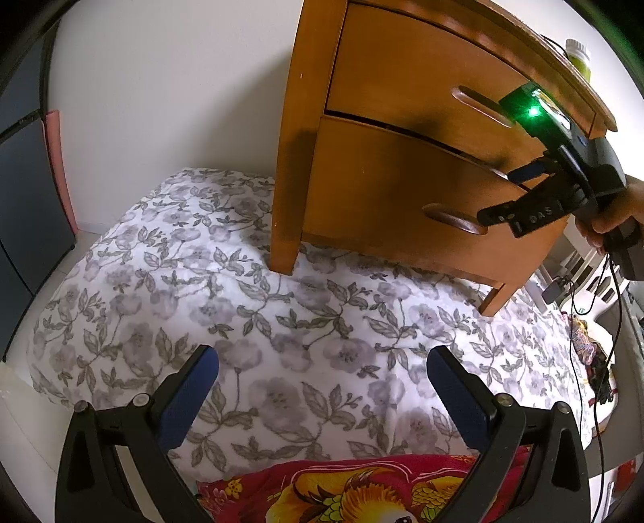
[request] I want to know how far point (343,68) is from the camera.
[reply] Roughly 199 millimetres.
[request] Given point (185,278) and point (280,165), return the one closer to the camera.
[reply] Going with point (280,165).
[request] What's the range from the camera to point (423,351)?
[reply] It's about 356 millimetres away.
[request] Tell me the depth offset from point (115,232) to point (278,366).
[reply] Approximately -108 millimetres.
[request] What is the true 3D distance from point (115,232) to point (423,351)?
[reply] About 672 millimetres apart.
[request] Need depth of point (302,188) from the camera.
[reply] Approximately 308 millimetres.
